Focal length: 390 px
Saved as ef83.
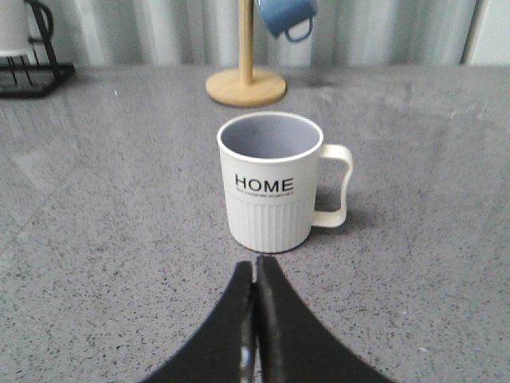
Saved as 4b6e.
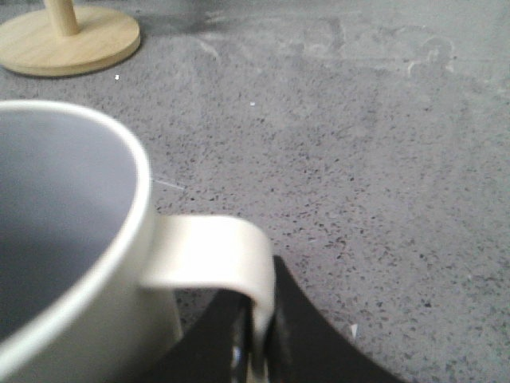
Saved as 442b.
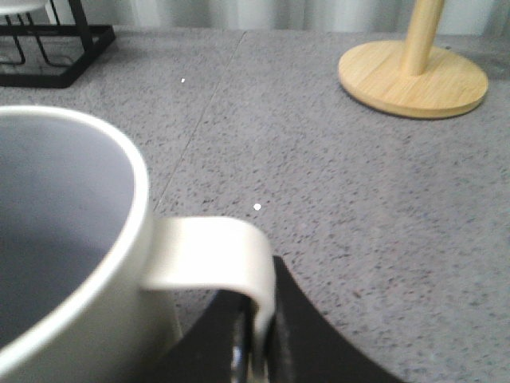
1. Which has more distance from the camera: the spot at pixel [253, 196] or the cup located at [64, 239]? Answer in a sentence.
Of the pair the cup located at [64, 239] and the spot at pixel [253, 196], the one farther out is the spot at pixel [253, 196].
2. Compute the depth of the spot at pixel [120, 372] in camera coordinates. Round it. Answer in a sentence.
The spot at pixel [120, 372] lies at roughly 8 centimetres from the camera.
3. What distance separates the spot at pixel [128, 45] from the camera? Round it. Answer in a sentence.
The range from the camera to the spot at pixel [128, 45] is 43 centimetres.
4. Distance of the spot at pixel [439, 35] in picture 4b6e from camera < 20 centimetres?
No
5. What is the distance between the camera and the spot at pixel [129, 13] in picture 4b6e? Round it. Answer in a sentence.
The range from the camera to the spot at pixel [129, 13] in picture 4b6e is 43 centimetres.
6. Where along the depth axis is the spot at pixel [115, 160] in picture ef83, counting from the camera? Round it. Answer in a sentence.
The range from the camera to the spot at pixel [115, 160] in picture ef83 is 45 centimetres.
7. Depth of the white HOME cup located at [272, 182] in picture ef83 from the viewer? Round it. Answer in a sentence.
In camera coordinates, the white HOME cup located at [272, 182] in picture ef83 has a depth of 27 centimetres.
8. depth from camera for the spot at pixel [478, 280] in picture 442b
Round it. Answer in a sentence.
The camera is separated from the spot at pixel [478, 280] in picture 442b by 19 centimetres.
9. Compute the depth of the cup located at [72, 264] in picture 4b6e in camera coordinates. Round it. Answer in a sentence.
Measured from the camera, the cup located at [72, 264] in picture 4b6e is 12 centimetres away.
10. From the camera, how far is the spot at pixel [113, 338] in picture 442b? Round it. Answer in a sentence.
The distance between the lens and the spot at pixel [113, 338] in picture 442b is 7 centimetres.
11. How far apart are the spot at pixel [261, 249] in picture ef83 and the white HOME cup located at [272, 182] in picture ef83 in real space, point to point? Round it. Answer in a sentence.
The distance from the spot at pixel [261, 249] in picture ef83 to the white HOME cup located at [272, 182] in picture ef83 is 7 centimetres.
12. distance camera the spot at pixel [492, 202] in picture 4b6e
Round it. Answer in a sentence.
Along the camera's viewing axis, the spot at pixel [492, 202] in picture 4b6e is 21 centimetres out.
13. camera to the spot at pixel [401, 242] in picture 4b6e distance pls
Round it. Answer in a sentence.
From where the picture was taken, the spot at pixel [401, 242] in picture 4b6e is about 19 centimetres away.
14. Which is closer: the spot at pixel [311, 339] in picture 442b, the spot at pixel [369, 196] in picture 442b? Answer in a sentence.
Checking the spot at pixel [311, 339] in picture 442b against the spot at pixel [369, 196] in picture 442b, the one with less depth is the spot at pixel [311, 339] in picture 442b.
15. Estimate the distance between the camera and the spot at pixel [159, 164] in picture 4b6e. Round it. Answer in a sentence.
The distance from the camera to the spot at pixel [159, 164] in picture 4b6e is 23 centimetres.
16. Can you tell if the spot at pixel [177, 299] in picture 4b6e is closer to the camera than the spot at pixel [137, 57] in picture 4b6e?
Yes
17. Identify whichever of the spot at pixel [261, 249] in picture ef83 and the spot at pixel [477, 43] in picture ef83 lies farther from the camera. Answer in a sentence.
Comparing the spot at pixel [477, 43] in picture ef83 and the spot at pixel [261, 249] in picture ef83, the more distant object is the spot at pixel [477, 43] in picture ef83.
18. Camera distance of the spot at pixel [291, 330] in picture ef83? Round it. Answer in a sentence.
The distance from the camera to the spot at pixel [291, 330] in picture ef83 comes out to 8 centimetres.
